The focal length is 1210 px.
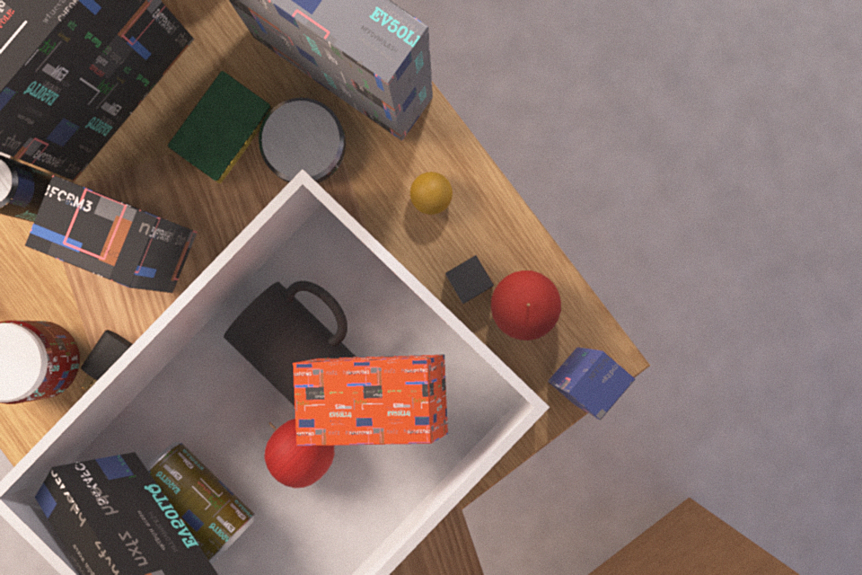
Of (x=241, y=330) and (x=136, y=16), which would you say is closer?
(x=136, y=16)

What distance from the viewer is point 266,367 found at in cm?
116.0

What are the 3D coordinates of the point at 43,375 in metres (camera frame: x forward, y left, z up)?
(1.131, 0.362, -0.083)

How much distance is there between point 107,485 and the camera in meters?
1.09

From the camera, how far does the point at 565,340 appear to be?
122.5 cm

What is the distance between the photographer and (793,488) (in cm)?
202.6

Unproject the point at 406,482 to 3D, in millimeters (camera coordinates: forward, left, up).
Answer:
(1219, 25, -197)

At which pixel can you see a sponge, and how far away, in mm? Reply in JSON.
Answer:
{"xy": [220, 127], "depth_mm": 1210}

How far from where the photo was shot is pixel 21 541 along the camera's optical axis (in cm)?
204.0

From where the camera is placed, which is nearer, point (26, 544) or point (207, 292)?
point (207, 292)

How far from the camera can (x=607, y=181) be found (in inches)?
80.59

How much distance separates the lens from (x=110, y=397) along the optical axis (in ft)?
3.66

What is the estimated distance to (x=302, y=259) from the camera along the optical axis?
1.23m

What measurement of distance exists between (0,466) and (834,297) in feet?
4.71

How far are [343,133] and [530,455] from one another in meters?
0.37

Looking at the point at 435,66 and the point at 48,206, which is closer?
the point at 48,206

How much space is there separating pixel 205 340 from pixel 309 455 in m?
0.17

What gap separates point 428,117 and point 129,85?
29.7cm
